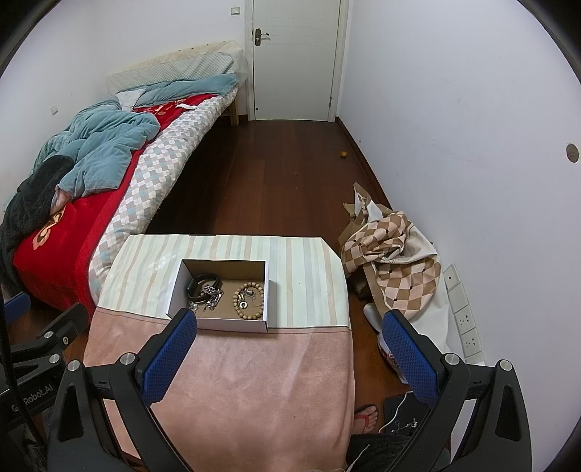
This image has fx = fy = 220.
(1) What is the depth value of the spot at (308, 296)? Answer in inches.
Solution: Estimated at 17.6 inches.
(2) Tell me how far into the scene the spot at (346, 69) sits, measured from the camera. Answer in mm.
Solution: Around 1567 millimetres.
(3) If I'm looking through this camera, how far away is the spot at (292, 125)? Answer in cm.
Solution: I'd say 204.5 centimetres.
